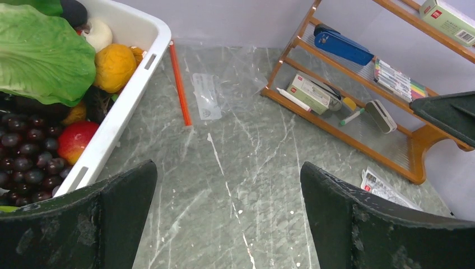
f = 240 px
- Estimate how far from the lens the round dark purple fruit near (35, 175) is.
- 30.4 cm
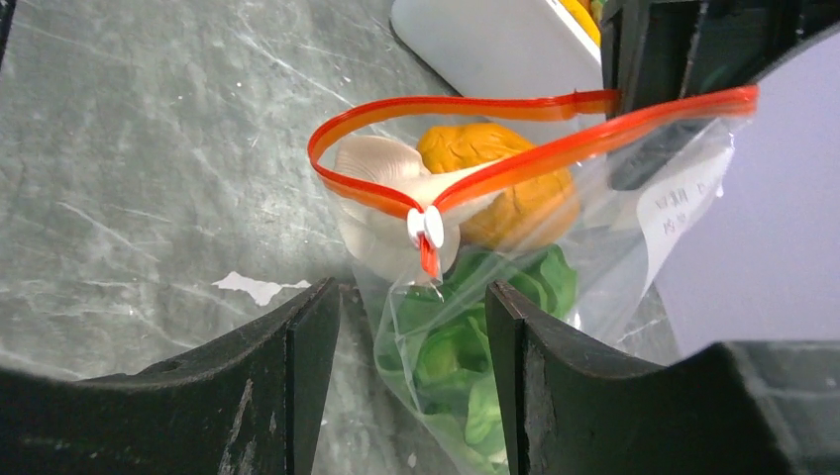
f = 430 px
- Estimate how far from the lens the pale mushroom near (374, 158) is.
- 19.8 cm
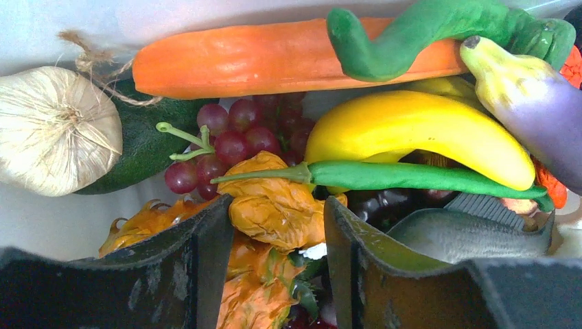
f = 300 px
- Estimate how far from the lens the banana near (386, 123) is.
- 15.6 cm
